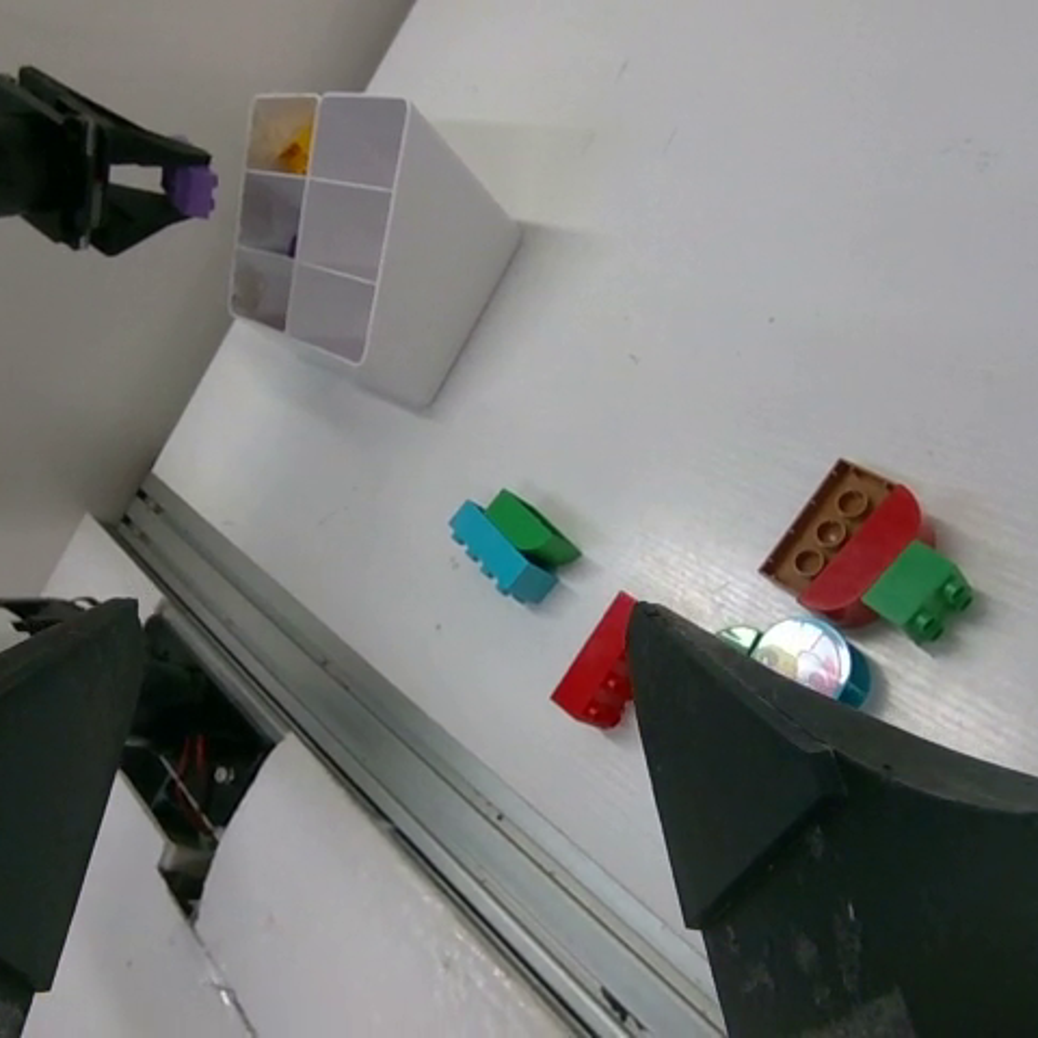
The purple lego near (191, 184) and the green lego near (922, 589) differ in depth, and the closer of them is the green lego.
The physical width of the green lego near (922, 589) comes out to 30 mm.
